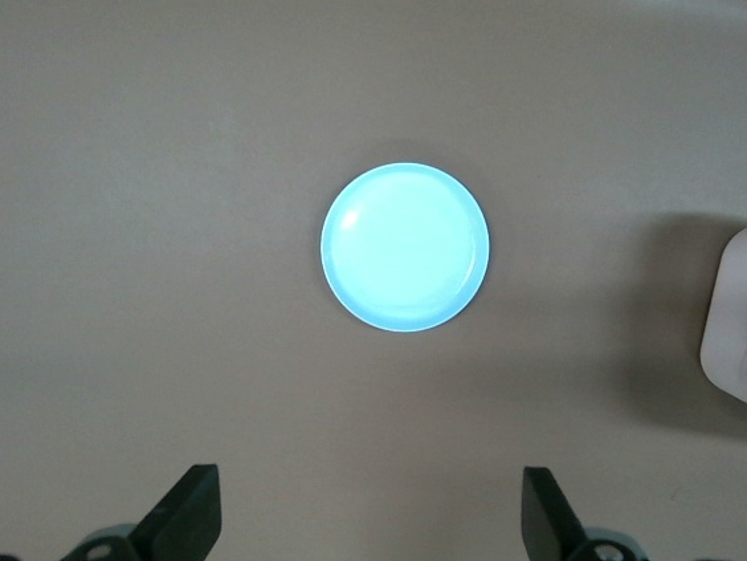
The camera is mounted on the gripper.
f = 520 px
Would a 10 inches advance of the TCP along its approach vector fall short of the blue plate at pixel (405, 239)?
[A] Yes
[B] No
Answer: A
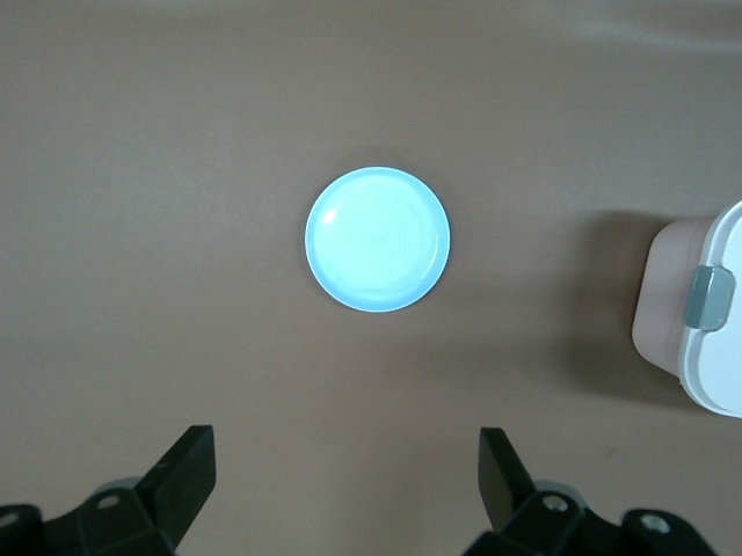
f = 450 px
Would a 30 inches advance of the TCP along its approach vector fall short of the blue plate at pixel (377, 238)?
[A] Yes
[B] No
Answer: B
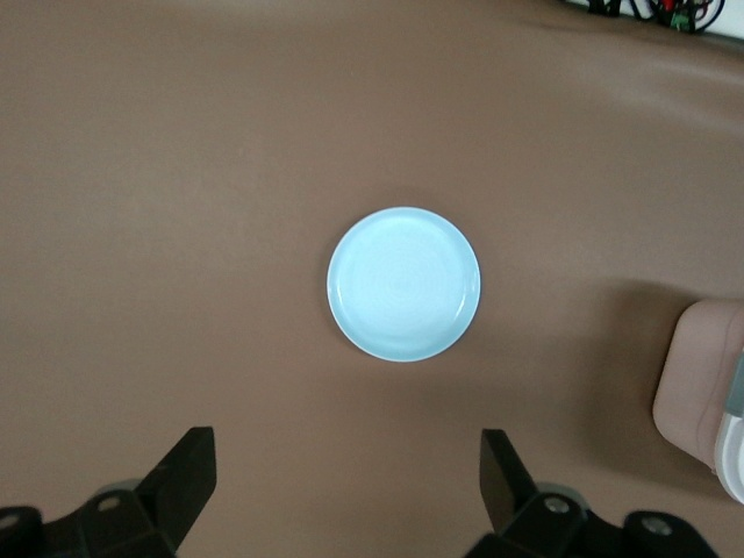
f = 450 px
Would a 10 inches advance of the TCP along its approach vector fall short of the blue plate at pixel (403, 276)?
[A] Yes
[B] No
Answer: A
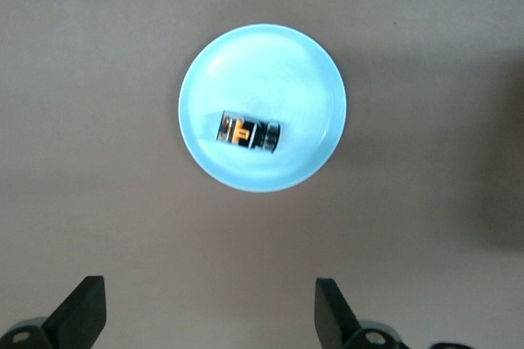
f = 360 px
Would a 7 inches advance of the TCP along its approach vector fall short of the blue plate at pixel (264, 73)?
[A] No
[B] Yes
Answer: B
